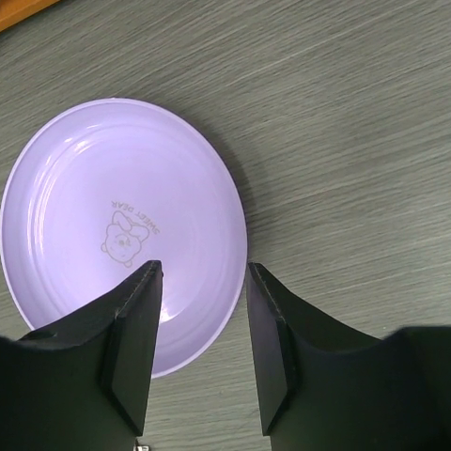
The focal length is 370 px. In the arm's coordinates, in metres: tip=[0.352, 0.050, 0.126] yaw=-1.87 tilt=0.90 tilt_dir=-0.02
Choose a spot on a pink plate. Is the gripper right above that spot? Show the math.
Pink plate: pixel (116, 187)
Spot straight below the gripper: (257, 248)
Error right in the image ≈ -0.103 m
Error up in the image ≈ 0.042 m
Image right, in the arm's axes = (cos(yaw), sin(yaw)) = (cos(-1.87), sin(-1.87)) = (-0.295, -0.956)
Image up, in the arm's axes = (-sin(yaw), cos(yaw)) = (0.956, -0.295)
Move = error right × image right + error up × image up = -0.103 × (-0.295, -0.956) + 0.042 × (0.956, -0.295) = (0.071, 0.086) m
Target = tip + move = (0.352, 0.050) + (0.071, 0.086) = (0.423, 0.136) m
Length of the move = √(0.071² + 0.086²) = 0.112 m
Lined up (within 0.02 m)? 0.112 ≥ 0.02, so no
